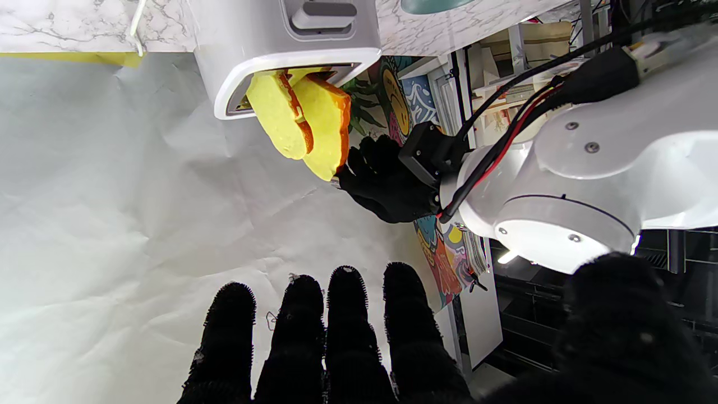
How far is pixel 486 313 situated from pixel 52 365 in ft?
8.89

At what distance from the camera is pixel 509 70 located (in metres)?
2.47

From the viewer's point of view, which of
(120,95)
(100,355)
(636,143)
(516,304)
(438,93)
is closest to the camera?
(636,143)

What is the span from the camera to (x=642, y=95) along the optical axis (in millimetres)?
168

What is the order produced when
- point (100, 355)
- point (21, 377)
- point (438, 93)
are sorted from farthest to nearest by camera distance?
point (438, 93)
point (100, 355)
point (21, 377)

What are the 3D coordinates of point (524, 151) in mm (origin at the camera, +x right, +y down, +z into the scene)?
(125, -39, 221)

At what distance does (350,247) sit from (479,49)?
2291mm

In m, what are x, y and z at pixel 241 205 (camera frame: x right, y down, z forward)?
(-0.321, -0.002, 0.897)

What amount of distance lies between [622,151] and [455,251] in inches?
49.80

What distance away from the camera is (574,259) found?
0.622ft

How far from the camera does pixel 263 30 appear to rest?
20.5cm

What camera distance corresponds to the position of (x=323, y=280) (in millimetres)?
949

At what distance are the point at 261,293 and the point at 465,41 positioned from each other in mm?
949

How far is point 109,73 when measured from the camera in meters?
0.72

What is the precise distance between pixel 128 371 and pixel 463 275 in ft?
4.02

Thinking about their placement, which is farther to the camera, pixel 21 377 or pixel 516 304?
pixel 516 304

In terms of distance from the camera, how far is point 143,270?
76.7cm

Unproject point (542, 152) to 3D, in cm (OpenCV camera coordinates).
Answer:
(12.0, -3.3, 19.2)

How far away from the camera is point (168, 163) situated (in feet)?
2.71

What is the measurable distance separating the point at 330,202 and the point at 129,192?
54.5cm

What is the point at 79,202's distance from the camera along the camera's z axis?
2.171 feet

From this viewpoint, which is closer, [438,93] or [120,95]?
[120,95]

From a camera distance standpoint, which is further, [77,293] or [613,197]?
[77,293]
